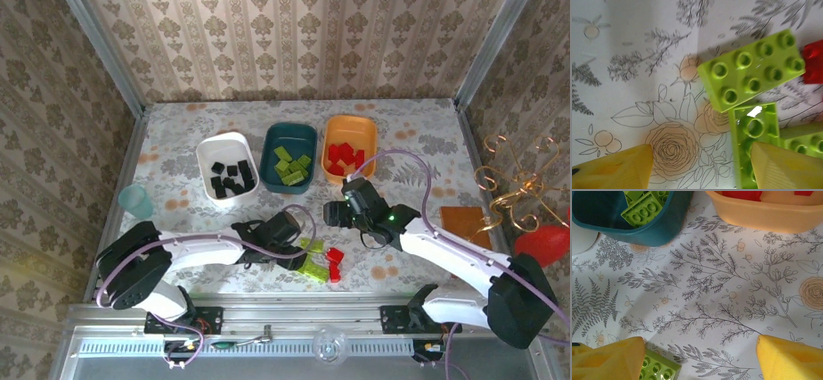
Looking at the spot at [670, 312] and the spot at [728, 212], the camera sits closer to the spot at [728, 212].
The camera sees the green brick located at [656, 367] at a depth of 18.5 centimetres.
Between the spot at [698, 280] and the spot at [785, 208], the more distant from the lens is the spot at [698, 280].
